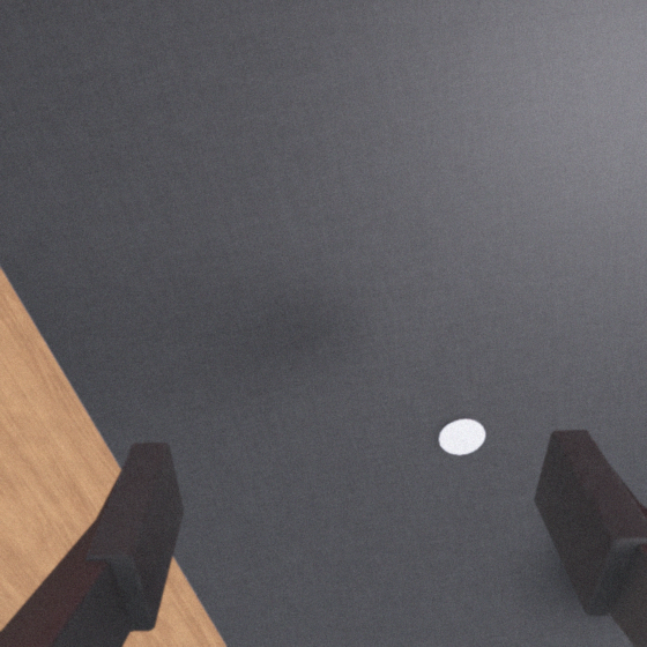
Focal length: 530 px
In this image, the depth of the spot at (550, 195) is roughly 19.6 centimeters.
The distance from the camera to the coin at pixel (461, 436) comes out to 25.1 centimeters.
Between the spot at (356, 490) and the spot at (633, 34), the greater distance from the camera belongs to the spot at (356, 490).
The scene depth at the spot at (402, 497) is 27.3 centimeters.
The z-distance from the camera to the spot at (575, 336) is 22.6 centimeters.
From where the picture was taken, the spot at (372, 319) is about 22.1 centimeters away.
